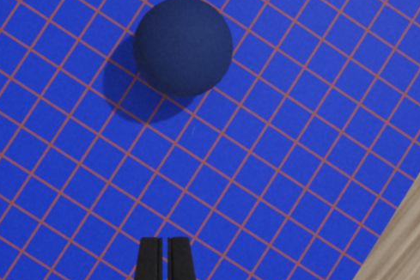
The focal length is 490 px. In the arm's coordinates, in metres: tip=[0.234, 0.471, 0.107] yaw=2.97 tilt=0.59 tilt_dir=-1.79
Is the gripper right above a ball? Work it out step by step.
Ball: at (183, 47)
Going straight down, the gripper lands at: (156, 199)
Offset right in the image ≈ 0.009 m
Offset up in the image ≈ 0.060 m
Image right, in the arm's axes = (cos(yaw), sin(yaw)) = (cos(2.97), sin(2.97)) = (-0.985, 0.171)
Image up, in the arm's axes = (-sin(yaw), cos(yaw)) = (-0.171, -0.985)
Move = offset right × image right + offset up × image up = 0.009 × (-0.985, 0.171) + 0.060 × (-0.171, -0.985) = (-0.019, -0.058) m
Target = tip + move = (0.234, 0.471) + (-0.019, -0.058) = (0.215, 0.413) m
Distance to move = √((-0.019)² + (-0.058)²) = 0.061 m
Lined up (within 0.02 m)? 0.061 ≥ 0.02, so no
